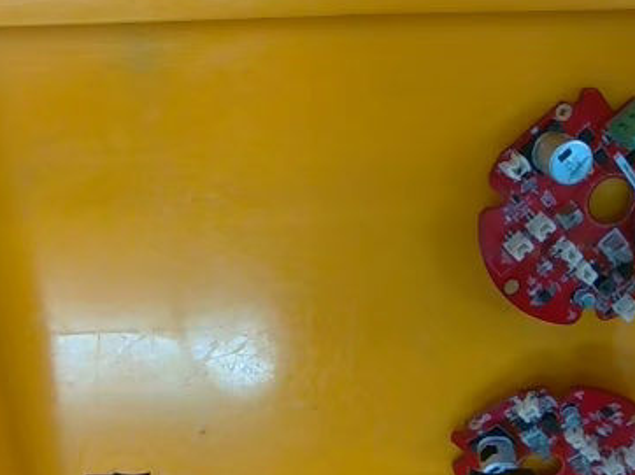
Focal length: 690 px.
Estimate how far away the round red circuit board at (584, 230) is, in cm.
27.1
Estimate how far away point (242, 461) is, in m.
0.313
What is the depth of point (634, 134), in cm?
24.3
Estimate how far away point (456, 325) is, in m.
0.289
